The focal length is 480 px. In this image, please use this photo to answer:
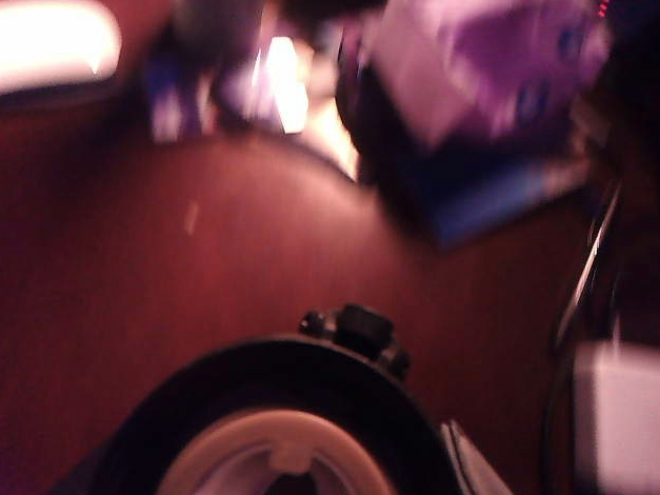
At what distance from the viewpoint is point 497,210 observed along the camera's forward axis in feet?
1.117

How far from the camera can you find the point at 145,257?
0.294 m

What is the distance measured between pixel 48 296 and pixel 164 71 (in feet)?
0.561

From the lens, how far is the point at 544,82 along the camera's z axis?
0.313m

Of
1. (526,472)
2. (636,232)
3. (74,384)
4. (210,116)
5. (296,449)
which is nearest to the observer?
(296,449)

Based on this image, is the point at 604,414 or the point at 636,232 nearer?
the point at 604,414

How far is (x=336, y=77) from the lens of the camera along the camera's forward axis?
35.8cm

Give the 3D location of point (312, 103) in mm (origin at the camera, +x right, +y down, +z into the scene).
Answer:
(-13, -106, 351)

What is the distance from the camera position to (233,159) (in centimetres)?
32.9

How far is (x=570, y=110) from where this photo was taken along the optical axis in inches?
15.00

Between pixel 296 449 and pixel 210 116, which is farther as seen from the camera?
pixel 210 116

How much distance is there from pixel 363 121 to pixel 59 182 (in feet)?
0.672

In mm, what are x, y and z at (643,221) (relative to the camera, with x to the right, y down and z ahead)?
(241, -20, 367)

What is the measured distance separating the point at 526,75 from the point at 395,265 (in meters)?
0.148

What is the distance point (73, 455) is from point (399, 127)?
0.281 m

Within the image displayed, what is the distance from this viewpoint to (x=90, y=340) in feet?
0.890

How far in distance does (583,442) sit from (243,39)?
13.60 inches

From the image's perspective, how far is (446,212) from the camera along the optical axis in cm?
33.4

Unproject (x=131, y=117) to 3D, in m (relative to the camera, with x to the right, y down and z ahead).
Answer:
(-0.135, -0.088, 0.328)

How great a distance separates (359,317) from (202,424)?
32 millimetres

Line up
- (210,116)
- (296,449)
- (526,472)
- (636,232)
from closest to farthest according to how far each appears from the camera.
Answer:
(296,449)
(526,472)
(210,116)
(636,232)

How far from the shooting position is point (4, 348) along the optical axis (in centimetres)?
26.3

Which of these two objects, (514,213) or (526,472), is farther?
(514,213)
